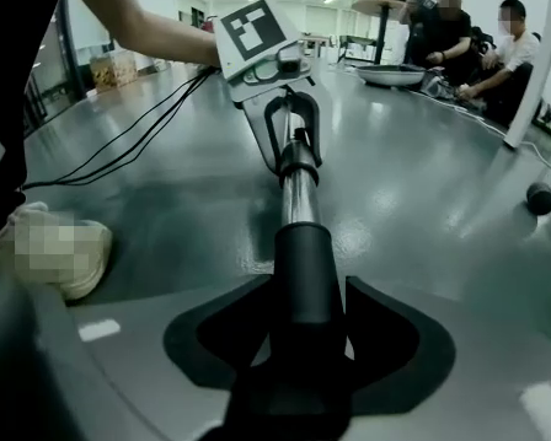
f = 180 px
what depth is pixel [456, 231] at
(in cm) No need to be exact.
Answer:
It's roughly 18 centimeters from the lens.
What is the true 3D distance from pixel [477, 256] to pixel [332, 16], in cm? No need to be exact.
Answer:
Around 927 centimeters.
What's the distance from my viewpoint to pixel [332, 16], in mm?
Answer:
Approximately 4439 millimeters.
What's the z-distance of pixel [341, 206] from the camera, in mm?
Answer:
Around 239 millimeters.
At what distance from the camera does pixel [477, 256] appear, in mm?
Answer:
It's about 153 millimeters away.
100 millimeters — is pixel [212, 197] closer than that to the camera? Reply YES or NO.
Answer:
NO
